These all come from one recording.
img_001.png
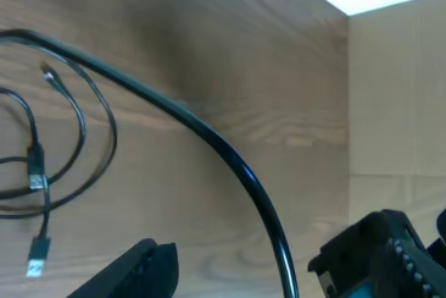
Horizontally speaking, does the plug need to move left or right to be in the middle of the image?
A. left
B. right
B.

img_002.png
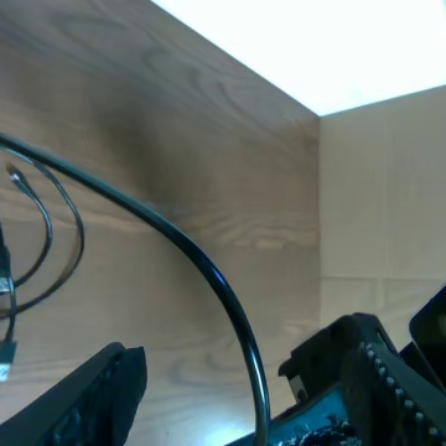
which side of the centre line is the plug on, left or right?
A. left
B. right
A.

